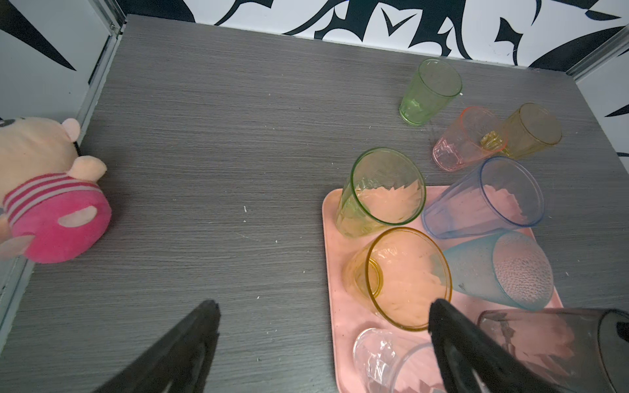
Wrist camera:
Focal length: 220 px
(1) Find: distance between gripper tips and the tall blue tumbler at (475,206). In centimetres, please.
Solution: 26 centimetres from the fingertips.
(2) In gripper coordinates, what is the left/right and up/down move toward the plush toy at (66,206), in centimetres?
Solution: To center the plush toy at (66,206) on the tool axis, the gripper moves 27 centimetres left and 3 centimetres down.
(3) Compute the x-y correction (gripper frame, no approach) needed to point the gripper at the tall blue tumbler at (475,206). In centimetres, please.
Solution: You'd move 19 centimetres right and 5 centimetres down.
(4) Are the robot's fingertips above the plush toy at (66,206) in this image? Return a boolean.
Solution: False.
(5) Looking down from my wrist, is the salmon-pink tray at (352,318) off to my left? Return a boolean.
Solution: False
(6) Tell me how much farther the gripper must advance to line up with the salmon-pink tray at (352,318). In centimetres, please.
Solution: It's 13 centimetres.
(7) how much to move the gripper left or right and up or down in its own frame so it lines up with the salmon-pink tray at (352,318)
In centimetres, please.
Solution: It's 5 centimetres right and 20 centimetres down in the gripper's frame.
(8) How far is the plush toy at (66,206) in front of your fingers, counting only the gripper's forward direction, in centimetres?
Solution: Looks like 14 centimetres.
